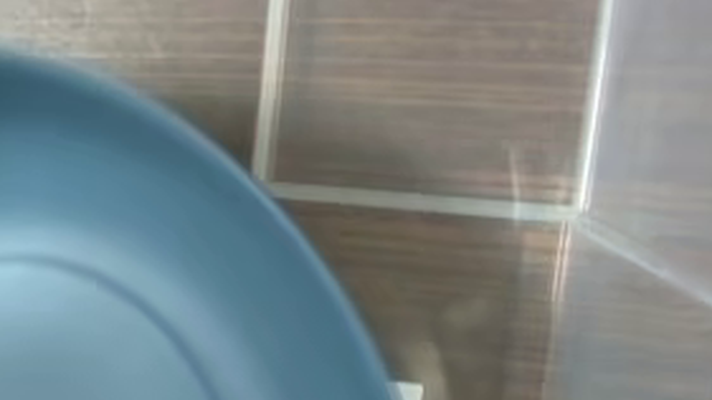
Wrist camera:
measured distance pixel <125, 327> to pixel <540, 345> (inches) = 3.8
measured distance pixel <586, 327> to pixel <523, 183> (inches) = 1.4
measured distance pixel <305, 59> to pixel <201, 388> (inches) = 3.2
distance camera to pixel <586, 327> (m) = 0.194
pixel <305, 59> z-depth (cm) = 19.9
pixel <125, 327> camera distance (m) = 0.195
